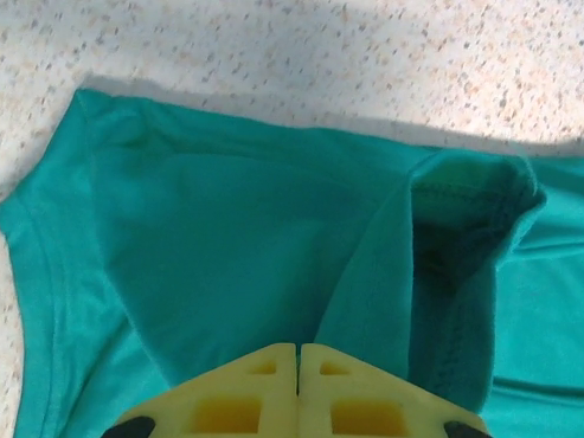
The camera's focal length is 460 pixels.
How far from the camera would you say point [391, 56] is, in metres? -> Approximately 0.246 m.
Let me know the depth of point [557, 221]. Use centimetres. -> Roughly 26.2 cm from the viewpoint.
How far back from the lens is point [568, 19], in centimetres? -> I'd estimate 26.1 cm.
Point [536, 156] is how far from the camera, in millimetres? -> Point [536, 156] sits about 266 mm away.
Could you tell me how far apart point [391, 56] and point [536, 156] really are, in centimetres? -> ~10.4 cm
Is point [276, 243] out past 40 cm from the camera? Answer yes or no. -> No.
